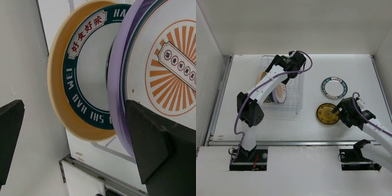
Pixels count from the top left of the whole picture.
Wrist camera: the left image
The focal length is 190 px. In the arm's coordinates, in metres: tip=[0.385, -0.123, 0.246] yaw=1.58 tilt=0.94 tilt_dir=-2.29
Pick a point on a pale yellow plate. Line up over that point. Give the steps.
Pale yellow plate: pixel (56, 86)
Going straight down, the gripper lands at: (179, 61)
Gap right in the image ≈ -0.076 m
Gap up in the image ≈ -0.014 m
Image right, in the arm's axes = (cos(yaw), sin(yaw)) = (cos(1.58), sin(1.58)) = (-0.009, 1.000)
Image up, in the arm's axes = (-sin(yaw), cos(yaw)) = (-1.000, -0.009)
Move = gap right × image right + gap up × image up = -0.076 × (-0.009, 1.000) + (-0.014) × (-1.000, -0.009) = (0.015, -0.076) m
Target = tip + move = (0.385, -0.123) + (0.015, -0.076) = (0.400, -0.199) m
Distance to move = √(0.015² + (-0.076)²) = 0.077 m
Lined up before moving (within 0.02 m)? 0.077 ≥ 0.02, so no
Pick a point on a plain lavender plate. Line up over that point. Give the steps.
Plain lavender plate: pixel (118, 71)
Going straight down, the gripper lands at: (179, 61)
Gap right in the image ≈ 0.011 m (as if seen from straight overhead; perspective puts the point's pixel left of the landing spot)
Gap up in the image ≈ 0.020 m (as if seen from straight overhead; perspective puts the point's pixel below the landing spot)
Image right, in the arm's axes = (cos(yaw), sin(yaw)) = (cos(1.58), sin(1.58)) = (-0.009, 1.000)
Image up, in the arm's axes = (-sin(yaw), cos(yaw)) = (-1.000, -0.009)
Move = gap right × image right + gap up × image up = 0.011 × (-0.009, 1.000) + 0.020 × (-1.000, -0.009) = (-0.020, 0.011) m
Target = tip + move = (0.385, -0.123) + (-0.020, 0.011) = (0.365, -0.112) m
Distance to move = √((-0.020)² + 0.011²) = 0.023 m
Lined up before moving (within 0.02 m)? 0.023 ≥ 0.02, so no
